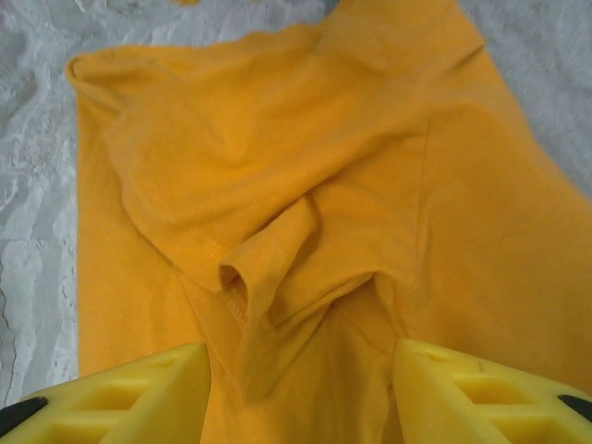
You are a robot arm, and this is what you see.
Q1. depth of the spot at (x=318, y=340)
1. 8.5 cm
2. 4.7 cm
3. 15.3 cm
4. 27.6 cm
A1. 3

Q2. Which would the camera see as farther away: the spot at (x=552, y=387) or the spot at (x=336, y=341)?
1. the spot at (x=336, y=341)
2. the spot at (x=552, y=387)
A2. 1

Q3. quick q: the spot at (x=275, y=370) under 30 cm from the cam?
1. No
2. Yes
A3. 2

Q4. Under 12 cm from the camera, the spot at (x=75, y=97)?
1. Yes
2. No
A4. 2

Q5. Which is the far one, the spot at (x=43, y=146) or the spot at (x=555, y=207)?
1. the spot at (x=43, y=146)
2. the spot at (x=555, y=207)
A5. 1

